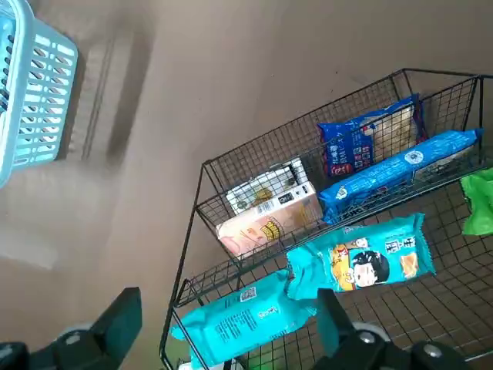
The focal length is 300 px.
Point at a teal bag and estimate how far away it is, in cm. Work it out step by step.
Position in the image: (239, 316)
Endpoints: (194, 343), (291, 298)
Size in pixels = sqrt((291 - 194)^2 + (343 - 298)^2) = 107 px
True size: about 9.4 cm
Depth = focal length * true size / size in pixels = 300 * 9.4 / 107 = 26.4 cm
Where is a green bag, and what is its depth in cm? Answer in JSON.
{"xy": [478, 201], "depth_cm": 23.6}
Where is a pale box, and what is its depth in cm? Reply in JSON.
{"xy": [269, 213], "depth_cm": 42.5}
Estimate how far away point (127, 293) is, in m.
0.130
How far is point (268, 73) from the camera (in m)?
0.584
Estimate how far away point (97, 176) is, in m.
0.642
